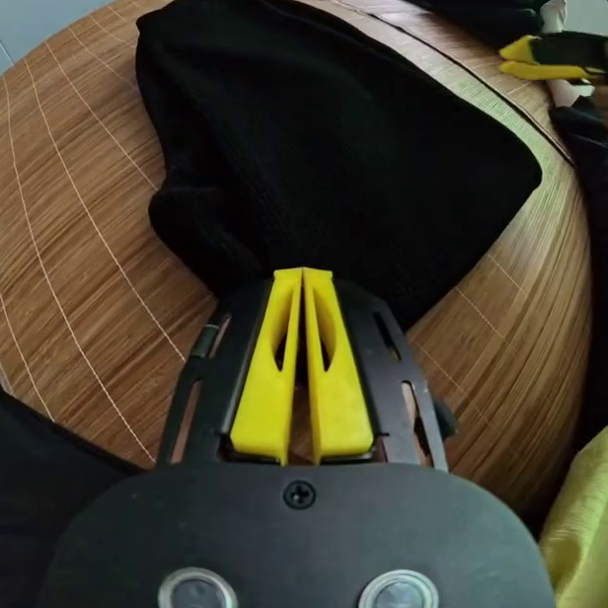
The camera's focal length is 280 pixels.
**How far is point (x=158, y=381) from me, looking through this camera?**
20.5 cm.

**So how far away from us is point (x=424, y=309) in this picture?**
20.6 cm.

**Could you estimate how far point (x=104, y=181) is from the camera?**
24.6 cm.

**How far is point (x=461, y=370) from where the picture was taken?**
22.6 cm.

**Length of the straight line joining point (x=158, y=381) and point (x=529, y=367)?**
35.2 cm.

